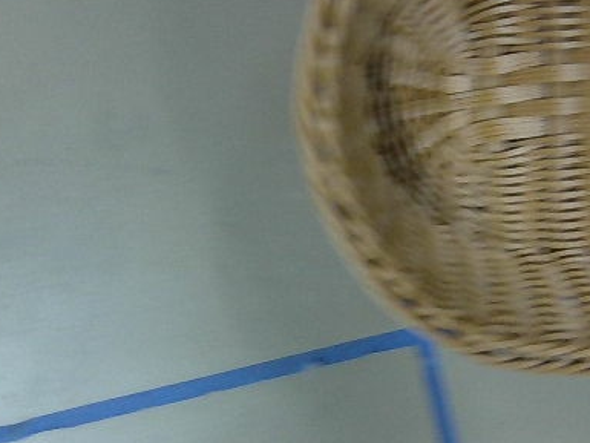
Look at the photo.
[request] Quick one: the surface at [236, 259] or the surface at [422, 290], which is farther out from the camera?
[reply] The surface at [236, 259] lies farther out.
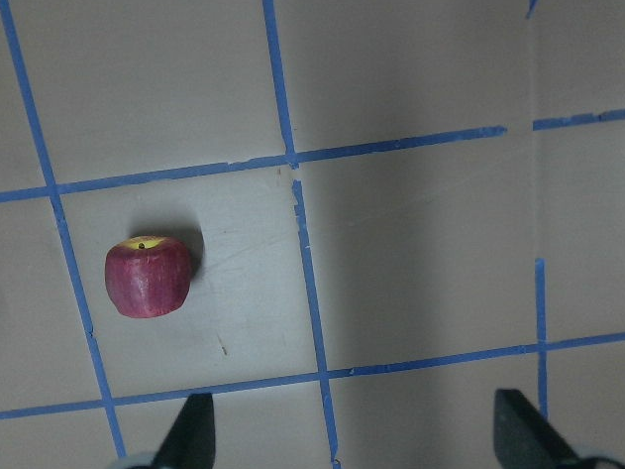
[request] Quick one: the surface at [16, 313] or the surface at [512, 417], which is farther out from the camera?
[reply] The surface at [16, 313] lies farther out.
